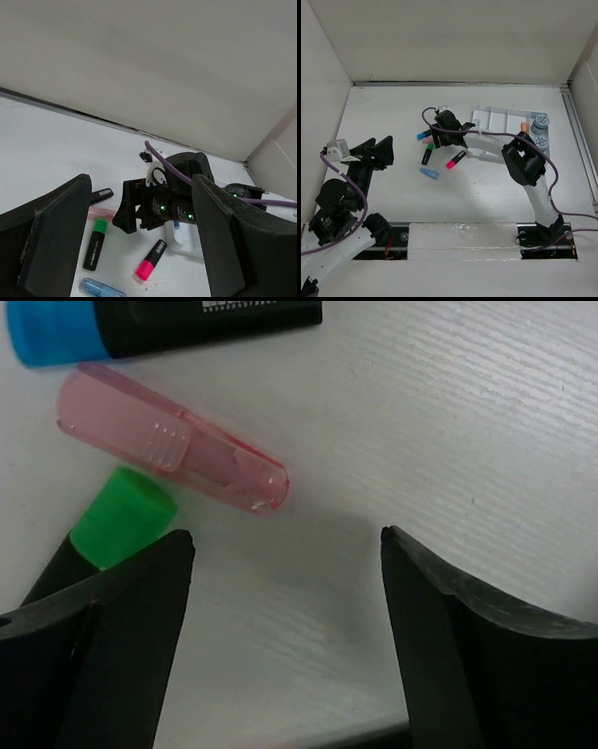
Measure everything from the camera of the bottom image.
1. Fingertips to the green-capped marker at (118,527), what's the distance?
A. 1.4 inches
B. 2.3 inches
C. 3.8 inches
B
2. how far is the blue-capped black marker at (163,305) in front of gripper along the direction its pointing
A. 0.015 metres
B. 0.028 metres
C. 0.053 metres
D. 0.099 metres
C
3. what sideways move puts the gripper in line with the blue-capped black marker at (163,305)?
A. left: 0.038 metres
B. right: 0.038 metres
A
